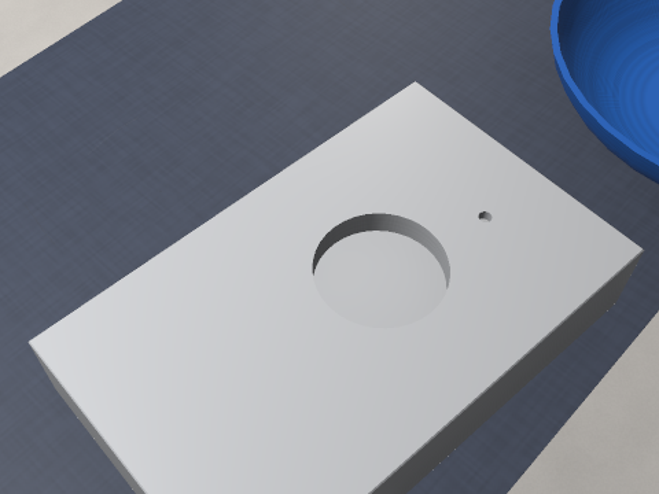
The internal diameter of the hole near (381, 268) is 1.9 inches.
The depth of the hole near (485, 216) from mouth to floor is 0.2 inches.
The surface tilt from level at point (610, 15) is 41°.
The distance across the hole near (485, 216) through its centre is 0.2 inches.
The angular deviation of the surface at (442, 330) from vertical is 90°.
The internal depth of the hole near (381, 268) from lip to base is 0.4 inches.
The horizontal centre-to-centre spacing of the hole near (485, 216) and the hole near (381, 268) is 1.8 inches.
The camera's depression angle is 55°.
